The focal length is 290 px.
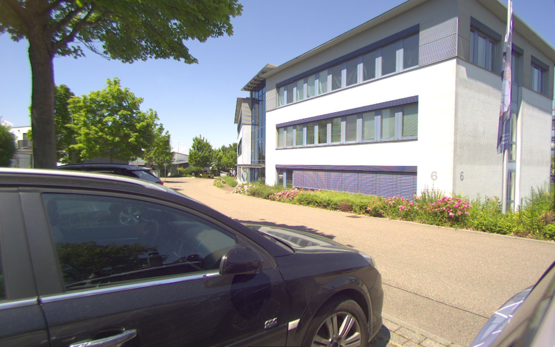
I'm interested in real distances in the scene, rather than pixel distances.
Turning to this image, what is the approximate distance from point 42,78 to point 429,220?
10242 mm

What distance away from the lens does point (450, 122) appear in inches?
481

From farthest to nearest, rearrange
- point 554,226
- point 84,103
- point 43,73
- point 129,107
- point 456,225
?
1. point 129,107
2. point 84,103
3. point 456,225
4. point 554,226
5. point 43,73

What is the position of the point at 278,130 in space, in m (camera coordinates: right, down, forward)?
(0.41, -3.12, 23.72)

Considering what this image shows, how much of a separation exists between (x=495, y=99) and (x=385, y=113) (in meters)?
5.04

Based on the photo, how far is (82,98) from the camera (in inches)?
825

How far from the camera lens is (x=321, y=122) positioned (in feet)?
70.5

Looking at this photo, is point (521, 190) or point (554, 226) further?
point (521, 190)

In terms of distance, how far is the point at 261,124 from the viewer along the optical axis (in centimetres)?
2889

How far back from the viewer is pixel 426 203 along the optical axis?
10.0 metres

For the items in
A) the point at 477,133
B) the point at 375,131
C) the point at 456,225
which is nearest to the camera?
the point at 456,225

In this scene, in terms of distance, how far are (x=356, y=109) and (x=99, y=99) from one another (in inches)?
742

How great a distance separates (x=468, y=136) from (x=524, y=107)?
6886 mm

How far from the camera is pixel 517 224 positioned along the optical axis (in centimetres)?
770

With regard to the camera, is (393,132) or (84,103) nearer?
(393,132)

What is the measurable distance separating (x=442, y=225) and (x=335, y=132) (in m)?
10.3

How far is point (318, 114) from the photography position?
63.0 ft

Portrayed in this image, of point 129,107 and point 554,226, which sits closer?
point 554,226

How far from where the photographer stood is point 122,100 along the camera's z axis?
22.7 m

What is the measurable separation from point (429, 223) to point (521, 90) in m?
12.9

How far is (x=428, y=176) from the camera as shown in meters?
13.1

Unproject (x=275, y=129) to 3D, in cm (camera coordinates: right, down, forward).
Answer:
(11, -327, 2375)

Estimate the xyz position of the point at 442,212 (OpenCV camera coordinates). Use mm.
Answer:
(5358, 1303, 9086)
